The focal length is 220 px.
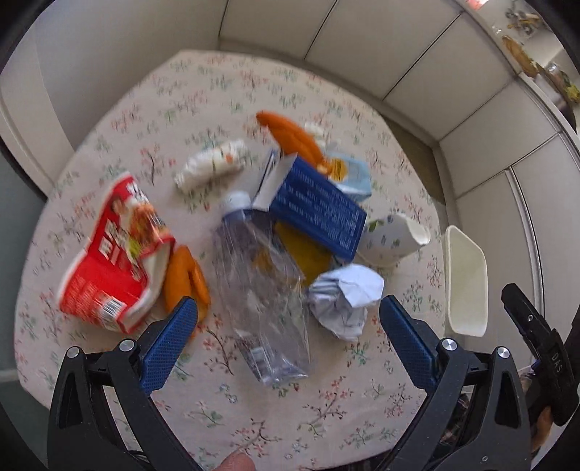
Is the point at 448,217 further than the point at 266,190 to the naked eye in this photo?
Yes

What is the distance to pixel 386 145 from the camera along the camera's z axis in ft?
1.408

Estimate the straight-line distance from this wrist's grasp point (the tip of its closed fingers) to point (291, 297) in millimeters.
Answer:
80

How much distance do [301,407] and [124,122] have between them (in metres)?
0.426

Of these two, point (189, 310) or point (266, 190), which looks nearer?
point (189, 310)

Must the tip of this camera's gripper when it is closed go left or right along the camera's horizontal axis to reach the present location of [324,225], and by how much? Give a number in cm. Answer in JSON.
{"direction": "right", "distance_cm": 3.1}

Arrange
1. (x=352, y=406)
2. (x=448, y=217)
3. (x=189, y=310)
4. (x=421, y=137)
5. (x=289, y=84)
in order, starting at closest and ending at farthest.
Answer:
(x=189, y=310) < (x=352, y=406) < (x=289, y=84) < (x=448, y=217) < (x=421, y=137)

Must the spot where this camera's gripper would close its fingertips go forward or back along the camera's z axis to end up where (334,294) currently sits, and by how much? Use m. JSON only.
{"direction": "forward", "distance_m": 0.067}

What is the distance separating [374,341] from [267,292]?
0.531ft

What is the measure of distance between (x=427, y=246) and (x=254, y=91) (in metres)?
0.411

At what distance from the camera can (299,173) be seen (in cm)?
17.9

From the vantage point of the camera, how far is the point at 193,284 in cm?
17.8

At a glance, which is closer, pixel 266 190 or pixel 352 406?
pixel 266 190

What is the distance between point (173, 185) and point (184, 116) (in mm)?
116

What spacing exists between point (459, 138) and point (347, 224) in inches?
41.45

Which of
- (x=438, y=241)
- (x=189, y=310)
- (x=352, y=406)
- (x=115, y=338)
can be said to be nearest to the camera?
(x=189, y=310)

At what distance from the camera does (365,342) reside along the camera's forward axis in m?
0.247

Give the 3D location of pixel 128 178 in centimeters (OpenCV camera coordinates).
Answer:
(-14.9, -5.4, 16.2)

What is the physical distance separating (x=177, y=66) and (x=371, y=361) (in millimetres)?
581

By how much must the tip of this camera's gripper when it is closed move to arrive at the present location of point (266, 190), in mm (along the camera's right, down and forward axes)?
(-19, -72, 47)

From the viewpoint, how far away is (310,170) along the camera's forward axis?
0.607ft

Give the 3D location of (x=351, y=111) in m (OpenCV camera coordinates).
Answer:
(0.131, -0.267, 0.410)

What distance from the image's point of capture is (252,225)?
19.3 cm

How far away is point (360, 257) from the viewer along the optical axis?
0.871 feet

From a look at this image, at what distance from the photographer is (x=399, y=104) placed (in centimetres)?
80.7

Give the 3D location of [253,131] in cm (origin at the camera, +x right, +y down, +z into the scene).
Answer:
(-5.1, -14.8, 28.8)

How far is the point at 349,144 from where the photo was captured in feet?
1.188
